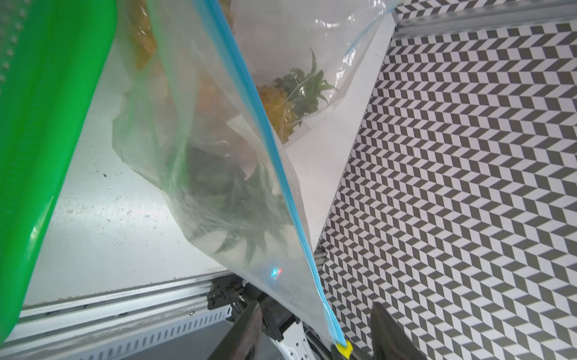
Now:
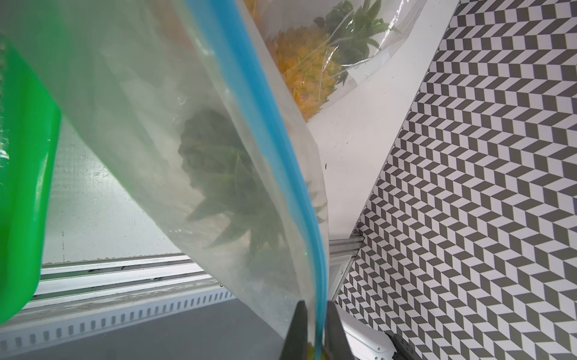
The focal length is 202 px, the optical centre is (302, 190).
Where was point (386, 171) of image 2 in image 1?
[341, 192]
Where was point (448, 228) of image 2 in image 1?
[393, 236]
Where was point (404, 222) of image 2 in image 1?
[359, 235]
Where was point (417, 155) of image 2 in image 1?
[364, 177]
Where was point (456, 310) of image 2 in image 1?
[405, 307]
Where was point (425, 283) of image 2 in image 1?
[380, 286]
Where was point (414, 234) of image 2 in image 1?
[368, 244]
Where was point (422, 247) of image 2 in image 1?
[375, 255]
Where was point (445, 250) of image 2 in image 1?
[392, 255]
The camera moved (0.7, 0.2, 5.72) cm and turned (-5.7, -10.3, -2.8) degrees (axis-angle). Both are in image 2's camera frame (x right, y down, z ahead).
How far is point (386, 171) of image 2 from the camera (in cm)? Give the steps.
Match in image 1: (341, 192)
Lens distortion: small
With the camera's turn undone = (341, 192) rotated by (5.7, 10.3, 2.8) degrees = (381, 174)
Shift in x = 381 − 386 = -5 px, too small to triangulate
Estimated depth ≈ 63.4 cm
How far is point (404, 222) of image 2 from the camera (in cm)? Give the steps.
Match in image 1: (359, 235)
Lens distortion: small
With the camera's turn undone = (359, 235) rotated by (5.7, 10.3, 2.8) degrees = (397, 220)
Shift in x = 397 − 404 = -7 px, too small to triangulate
Estimated depth ≈ 58.6 cm
